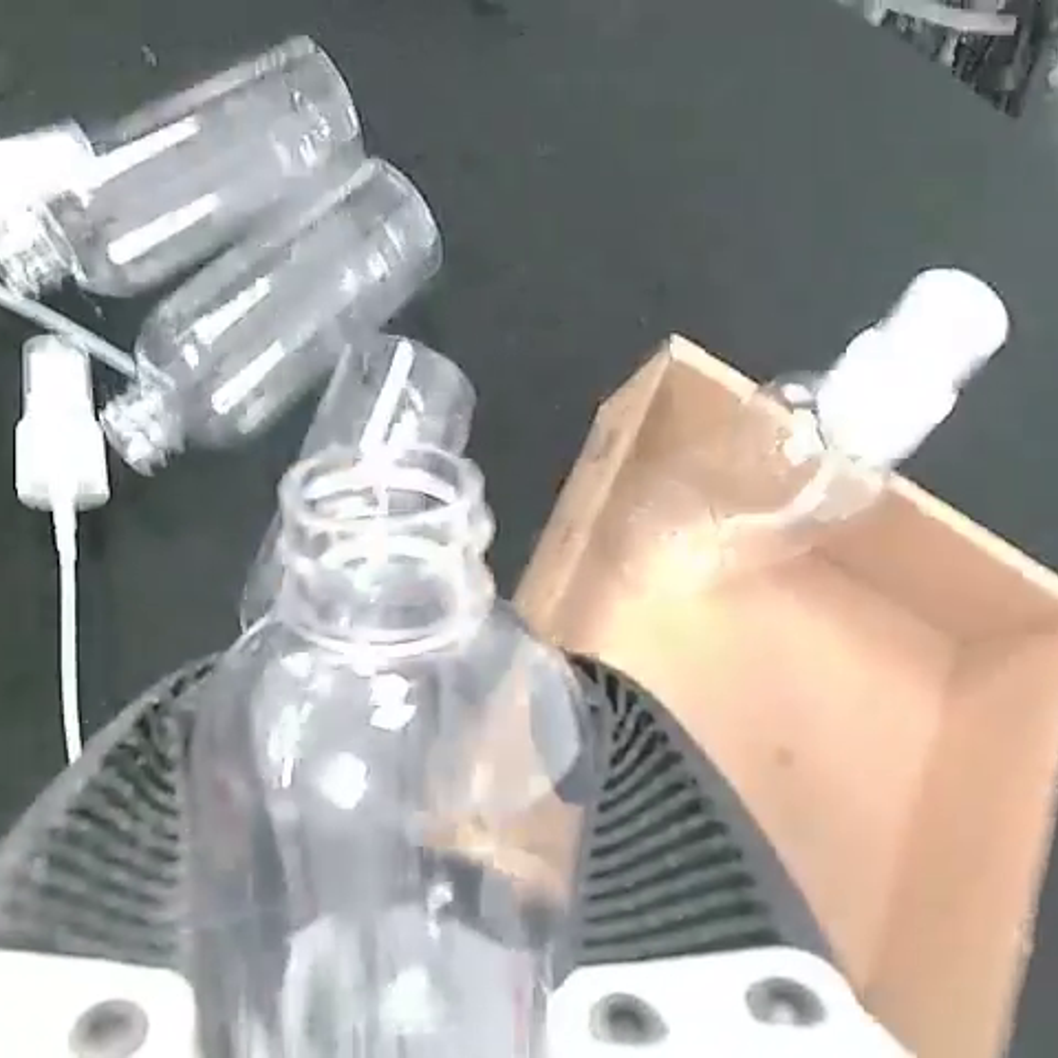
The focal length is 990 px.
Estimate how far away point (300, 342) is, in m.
0.293
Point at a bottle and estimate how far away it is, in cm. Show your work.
Location: (261, 325)
Endpoints: (117, 450), (415, 189)
Size in pixels = sqrt((415 - 117)**2 + (450 - 189)**2) = 396 px
Actual size ~ 12.4 cm
Depth = focal length * actual size / size in pixels = 990 * 12.4 / 396 = 31.0 cm
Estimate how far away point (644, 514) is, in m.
0.322
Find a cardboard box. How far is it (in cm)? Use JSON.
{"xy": [878, 684], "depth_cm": 32.8}
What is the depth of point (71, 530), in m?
0.270
